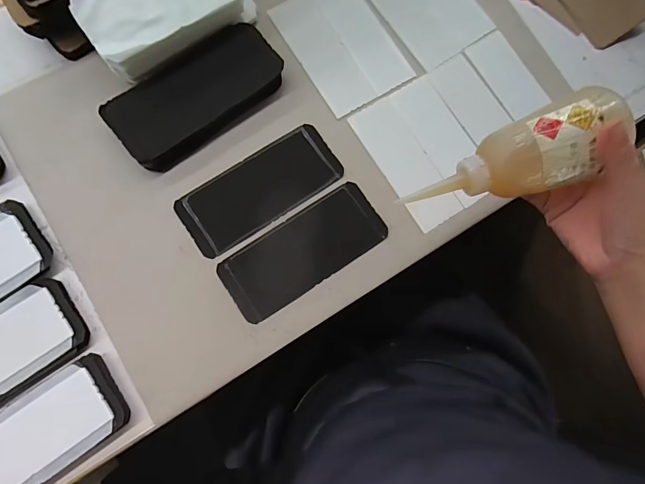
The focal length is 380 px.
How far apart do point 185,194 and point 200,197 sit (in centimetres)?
1.5

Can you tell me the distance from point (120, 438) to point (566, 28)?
627 millimetres

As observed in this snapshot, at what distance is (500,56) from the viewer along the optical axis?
1.353ft

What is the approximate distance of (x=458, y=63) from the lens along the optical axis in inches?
16.25

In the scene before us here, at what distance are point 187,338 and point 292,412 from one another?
0.626 feet

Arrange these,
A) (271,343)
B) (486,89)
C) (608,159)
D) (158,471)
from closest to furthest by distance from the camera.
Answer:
(608,159)
(271,343)
(486,89)
(158,471)

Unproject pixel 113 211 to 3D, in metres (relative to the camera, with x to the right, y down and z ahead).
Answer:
(-0.203, -0.030, 0.377)

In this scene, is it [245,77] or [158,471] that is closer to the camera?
[245,77]

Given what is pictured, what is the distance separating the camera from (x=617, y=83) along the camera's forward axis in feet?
1.37

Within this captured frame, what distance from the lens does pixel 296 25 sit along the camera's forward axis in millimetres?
411

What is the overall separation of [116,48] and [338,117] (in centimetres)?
21.5

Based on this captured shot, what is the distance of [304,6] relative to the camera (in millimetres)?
413

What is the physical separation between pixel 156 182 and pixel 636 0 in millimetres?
563

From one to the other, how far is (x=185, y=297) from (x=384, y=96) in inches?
11.55

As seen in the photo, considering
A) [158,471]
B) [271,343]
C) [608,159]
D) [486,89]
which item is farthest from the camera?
[158,471]

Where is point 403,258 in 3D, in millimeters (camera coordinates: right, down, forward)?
(83, 16, 382)

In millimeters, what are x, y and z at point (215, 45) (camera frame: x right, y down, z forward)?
(-110, -202, 394)

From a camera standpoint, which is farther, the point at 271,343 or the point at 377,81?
the point at 377,81

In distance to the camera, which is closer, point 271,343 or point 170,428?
point 271,343

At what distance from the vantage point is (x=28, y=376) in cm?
34.3

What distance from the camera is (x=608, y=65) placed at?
0.42 meters

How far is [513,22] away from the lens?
43.1 cm

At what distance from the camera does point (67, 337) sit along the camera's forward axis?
1.138ft
